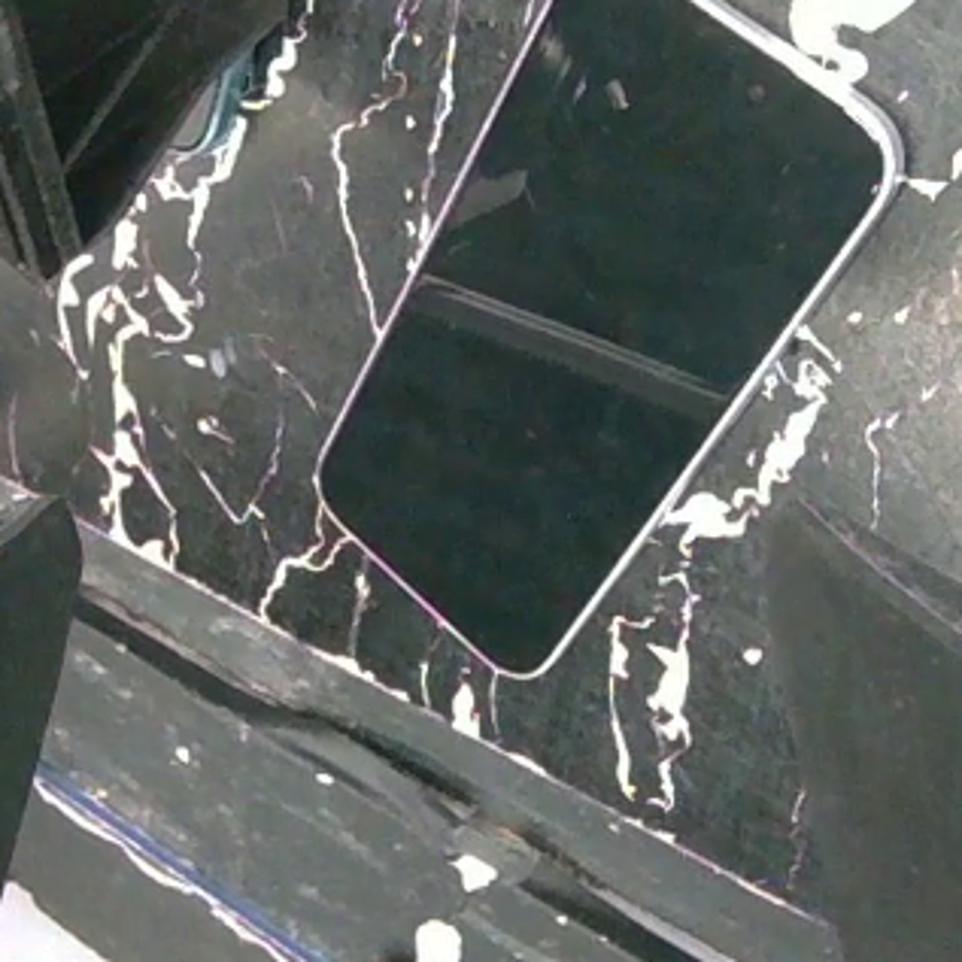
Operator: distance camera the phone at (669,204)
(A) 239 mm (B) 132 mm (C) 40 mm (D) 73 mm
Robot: A
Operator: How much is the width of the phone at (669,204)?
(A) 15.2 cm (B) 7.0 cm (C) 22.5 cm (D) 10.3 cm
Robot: B
